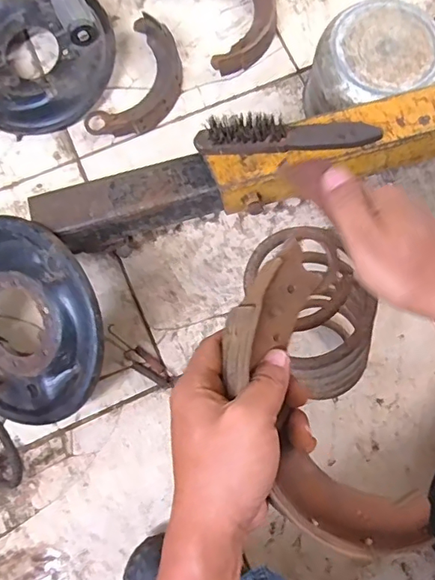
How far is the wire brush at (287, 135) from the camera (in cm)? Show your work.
Edges: (196, 134), (382, 133)
True size across the view ≈ 23.5 cm
Apparent size = √((382 - 196)² + (134 - 133)²) = 186 px
Focal length ≈ 490 px
Depth = focal length · true size / apparent size = 490 · 23.5 / 186 = 61.9 cm
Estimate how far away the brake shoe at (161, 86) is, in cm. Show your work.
Edges: (157, 19), (98, 136)
True size across the view ≈ 22.0 cm
Apparent size = √((157 - 98)² + (136 - 19)²) = 131 px
Depth = focal length · true size / apparent size = 490 · 22.0 / 131 = 82.3 cm
